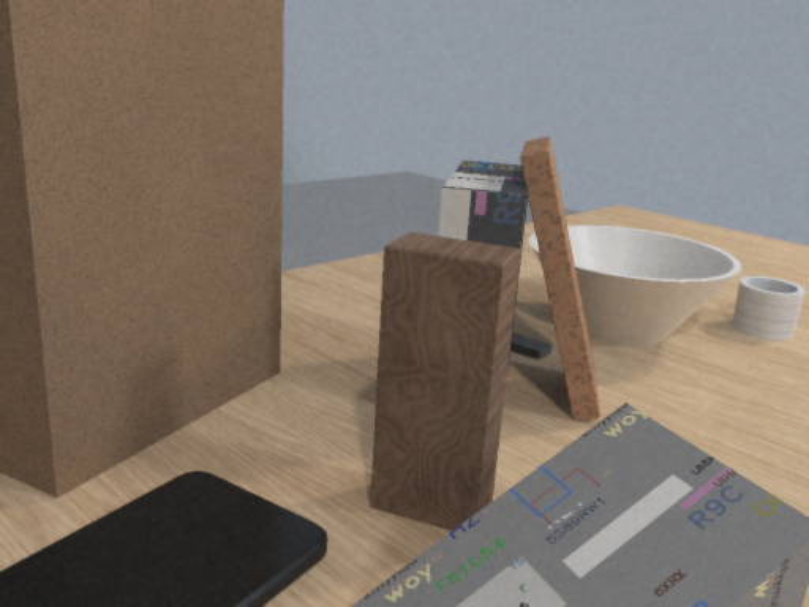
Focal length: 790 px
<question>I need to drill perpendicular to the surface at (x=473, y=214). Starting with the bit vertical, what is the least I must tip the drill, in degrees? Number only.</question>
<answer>90</answer>
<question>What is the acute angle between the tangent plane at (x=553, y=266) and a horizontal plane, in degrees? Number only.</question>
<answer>90</answer>
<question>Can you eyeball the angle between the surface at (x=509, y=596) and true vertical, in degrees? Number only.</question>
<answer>62</answer>
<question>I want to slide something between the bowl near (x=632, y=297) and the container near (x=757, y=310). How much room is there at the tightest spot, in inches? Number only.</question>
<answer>1.2</answer>
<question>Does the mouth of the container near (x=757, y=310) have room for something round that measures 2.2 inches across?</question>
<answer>No</answer>
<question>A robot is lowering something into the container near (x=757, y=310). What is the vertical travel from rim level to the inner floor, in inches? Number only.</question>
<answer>1.0</answer>
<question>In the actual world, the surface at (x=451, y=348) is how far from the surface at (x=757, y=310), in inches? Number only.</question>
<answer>12.7</answer>
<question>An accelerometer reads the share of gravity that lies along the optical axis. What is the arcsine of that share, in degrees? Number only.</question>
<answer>19</answer>
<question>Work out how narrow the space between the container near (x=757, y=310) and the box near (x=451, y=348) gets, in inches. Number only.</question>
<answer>11.4</answer>
